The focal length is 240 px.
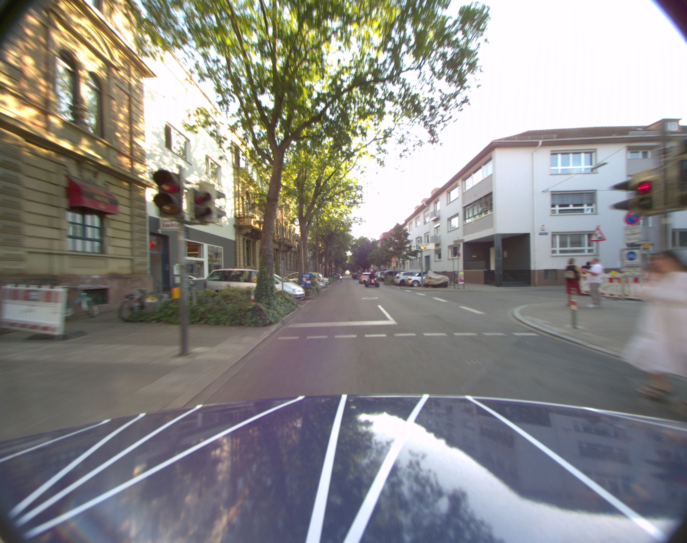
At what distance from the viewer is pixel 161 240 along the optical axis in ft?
37.8

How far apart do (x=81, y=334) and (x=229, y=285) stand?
510 centimetres

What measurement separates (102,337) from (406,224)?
1742 inches

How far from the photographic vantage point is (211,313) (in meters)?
6.67

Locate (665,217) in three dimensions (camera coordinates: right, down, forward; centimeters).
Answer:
(533, -93, 401)

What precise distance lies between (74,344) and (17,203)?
4300 millimetres

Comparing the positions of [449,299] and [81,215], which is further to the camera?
[449,299]

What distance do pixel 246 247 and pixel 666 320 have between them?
76.4ft

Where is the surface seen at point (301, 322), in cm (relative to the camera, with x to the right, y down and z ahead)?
(-145, 162, 803)

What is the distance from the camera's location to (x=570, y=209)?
59.3 feet

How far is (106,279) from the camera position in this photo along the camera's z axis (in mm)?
8354

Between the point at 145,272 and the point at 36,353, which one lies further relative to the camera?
the point at 145,272

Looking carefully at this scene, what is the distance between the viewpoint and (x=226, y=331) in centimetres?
647

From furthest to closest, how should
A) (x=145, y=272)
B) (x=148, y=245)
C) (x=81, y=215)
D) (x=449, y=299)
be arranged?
(x=449, y=299)
(x=148, y=245)
(x=145, y=272)
(x=81, y=215)

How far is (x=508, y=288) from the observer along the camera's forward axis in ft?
60.0

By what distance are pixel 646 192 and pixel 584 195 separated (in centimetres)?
1916

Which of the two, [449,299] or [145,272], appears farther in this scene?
[449,299]

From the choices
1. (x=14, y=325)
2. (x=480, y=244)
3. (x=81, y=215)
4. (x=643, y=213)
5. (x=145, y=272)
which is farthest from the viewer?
(x=480, y=244)

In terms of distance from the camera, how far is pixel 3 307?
553cm

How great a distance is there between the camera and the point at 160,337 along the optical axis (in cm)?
585

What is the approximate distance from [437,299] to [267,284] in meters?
10.0

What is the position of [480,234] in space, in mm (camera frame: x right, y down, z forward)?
(11641, -3387, 20682)

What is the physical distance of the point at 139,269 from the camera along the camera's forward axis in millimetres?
9730
